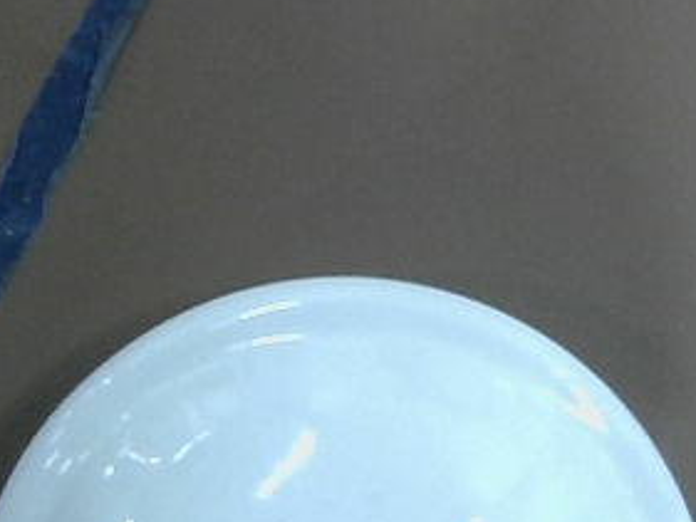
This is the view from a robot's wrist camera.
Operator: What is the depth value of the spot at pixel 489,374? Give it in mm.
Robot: Roughly 173 mm
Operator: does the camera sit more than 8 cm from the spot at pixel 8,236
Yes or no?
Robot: Yes
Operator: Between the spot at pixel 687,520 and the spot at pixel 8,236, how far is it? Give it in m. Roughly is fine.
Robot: Roughly 0.11 m
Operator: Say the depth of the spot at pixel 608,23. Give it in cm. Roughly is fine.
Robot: Roughly 17 cm
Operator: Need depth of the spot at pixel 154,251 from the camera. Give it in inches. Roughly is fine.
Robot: Roughly 7 in
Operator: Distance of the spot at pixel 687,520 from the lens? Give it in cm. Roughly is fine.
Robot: Roughly 18 cm
